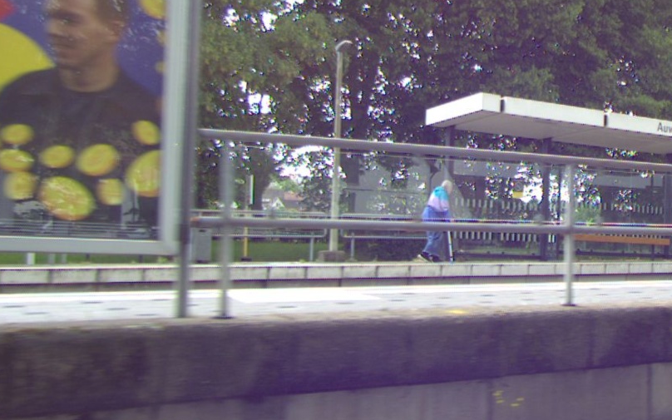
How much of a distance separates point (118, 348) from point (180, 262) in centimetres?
58

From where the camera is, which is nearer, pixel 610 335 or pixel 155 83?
pixel 155 83

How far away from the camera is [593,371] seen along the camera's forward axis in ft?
15.8

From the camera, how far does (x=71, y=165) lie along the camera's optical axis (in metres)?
3.99

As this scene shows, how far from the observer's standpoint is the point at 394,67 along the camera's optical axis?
89.0ft

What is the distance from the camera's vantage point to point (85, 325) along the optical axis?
384cm

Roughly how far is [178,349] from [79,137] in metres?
1.01

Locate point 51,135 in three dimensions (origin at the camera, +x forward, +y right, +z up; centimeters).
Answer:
(399, -123, 31)

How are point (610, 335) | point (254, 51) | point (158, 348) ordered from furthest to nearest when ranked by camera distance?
point (254, 51) → point (610, 335) → point (158, 348)

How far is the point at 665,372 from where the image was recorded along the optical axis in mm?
5067

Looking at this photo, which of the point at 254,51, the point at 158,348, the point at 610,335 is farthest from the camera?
the point at 254,51

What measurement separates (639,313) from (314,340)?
2093mm

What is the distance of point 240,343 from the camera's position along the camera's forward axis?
402 centimetres

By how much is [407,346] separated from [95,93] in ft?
6.21

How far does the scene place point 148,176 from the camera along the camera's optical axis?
4.12 m

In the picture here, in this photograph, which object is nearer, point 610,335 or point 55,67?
point 55,67

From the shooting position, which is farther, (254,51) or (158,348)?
(254,51)

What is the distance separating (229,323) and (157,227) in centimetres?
56

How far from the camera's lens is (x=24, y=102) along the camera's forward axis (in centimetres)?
395

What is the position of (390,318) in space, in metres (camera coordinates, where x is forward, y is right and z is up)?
(4.28, 0.29, -0.54)

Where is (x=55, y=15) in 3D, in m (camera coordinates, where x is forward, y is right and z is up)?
(4.00, -1.21, 0.83)

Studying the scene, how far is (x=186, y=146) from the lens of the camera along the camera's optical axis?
416 cm

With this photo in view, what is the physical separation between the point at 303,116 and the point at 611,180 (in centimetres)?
1414
